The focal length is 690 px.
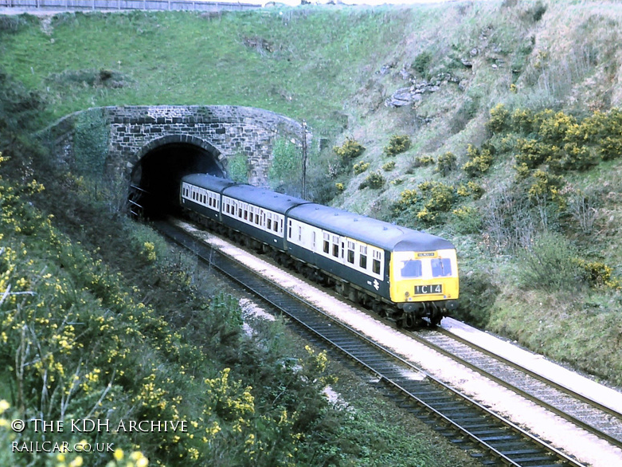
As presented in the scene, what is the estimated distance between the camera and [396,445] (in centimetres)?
1184

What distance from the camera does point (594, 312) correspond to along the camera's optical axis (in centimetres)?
1717

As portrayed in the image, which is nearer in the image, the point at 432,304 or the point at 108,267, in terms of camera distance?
the point at 108,267

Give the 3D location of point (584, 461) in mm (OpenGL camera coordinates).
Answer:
(4406, -3667, -11178)

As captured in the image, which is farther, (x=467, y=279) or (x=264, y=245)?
(x=264, y=245)

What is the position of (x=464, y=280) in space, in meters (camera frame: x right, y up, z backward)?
(4.73, -1.46, -21.34)

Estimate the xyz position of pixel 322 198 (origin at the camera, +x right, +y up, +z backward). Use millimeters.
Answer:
(628, 1860, -36435)

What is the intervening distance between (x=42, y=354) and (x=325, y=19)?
53858mm

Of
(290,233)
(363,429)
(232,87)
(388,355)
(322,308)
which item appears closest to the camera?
(363,429)

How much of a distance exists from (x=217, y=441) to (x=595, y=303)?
12167 mm

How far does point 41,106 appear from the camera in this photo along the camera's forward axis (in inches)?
1457

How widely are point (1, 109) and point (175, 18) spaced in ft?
94.4

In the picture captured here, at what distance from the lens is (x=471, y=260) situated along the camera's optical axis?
22.4 m

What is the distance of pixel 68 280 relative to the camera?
11.1 meters

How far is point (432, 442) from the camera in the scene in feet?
39.7

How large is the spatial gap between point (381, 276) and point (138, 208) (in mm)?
26122

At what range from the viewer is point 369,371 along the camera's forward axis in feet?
51.5

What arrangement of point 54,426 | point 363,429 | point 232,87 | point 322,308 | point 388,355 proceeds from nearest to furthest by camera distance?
1. point 54,426
2. point 363,429
3. point 388,355
4. point 322,308
5. point 232,87

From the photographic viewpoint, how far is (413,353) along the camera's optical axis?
17006 mm

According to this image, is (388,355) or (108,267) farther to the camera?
(388,355)

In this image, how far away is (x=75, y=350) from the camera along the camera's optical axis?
8699 millimetres

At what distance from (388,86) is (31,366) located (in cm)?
3970

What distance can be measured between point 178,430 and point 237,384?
10.7 ft
